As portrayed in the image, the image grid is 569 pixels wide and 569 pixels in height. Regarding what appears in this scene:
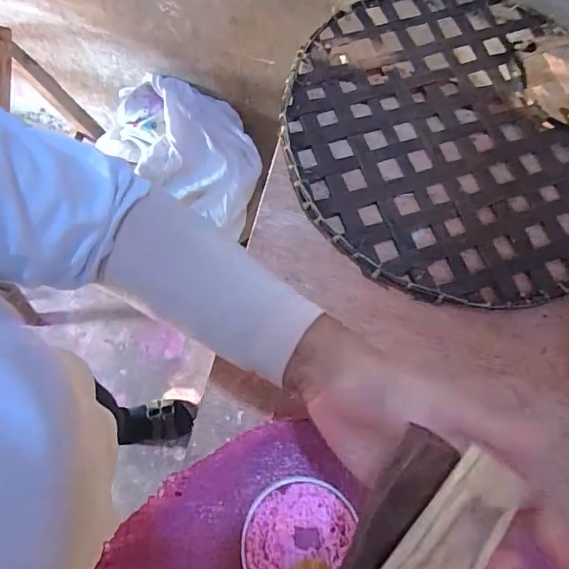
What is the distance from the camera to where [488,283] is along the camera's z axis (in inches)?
17.36

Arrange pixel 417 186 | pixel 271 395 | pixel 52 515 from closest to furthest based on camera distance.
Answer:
pixel 52 515 < pixel 271 395 < pixel 417 186

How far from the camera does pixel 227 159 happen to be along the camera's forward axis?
1101 millimetres

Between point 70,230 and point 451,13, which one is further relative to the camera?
point 451,13

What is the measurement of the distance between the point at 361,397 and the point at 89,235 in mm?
191

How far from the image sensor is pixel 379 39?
50.8 centimetres

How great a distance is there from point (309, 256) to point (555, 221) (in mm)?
249

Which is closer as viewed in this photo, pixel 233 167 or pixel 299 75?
pixel 299 75

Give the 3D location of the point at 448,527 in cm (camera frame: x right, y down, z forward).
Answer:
(6.2, 9.0, 19.5)

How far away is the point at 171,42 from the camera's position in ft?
3.218

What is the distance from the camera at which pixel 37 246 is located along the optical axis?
0.267 meters

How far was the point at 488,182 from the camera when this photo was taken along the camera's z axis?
0.478m

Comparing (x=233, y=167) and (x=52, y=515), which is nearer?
(x=52, y=515)

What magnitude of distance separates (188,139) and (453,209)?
2.633ft

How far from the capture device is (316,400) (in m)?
0.287

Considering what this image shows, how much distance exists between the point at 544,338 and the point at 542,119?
24.6 cm

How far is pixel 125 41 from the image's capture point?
3.309 ft

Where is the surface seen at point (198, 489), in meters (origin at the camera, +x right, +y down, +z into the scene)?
(-0.066, 0.150, 0.371)

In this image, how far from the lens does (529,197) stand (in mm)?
474

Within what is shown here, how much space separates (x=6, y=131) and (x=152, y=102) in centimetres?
91.4

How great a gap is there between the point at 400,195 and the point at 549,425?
0.232 meters

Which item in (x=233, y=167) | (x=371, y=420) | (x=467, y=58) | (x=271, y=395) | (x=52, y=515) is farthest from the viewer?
(x=233, y=167)

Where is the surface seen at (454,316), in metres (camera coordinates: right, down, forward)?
(0.151, 0.024, 0.430)
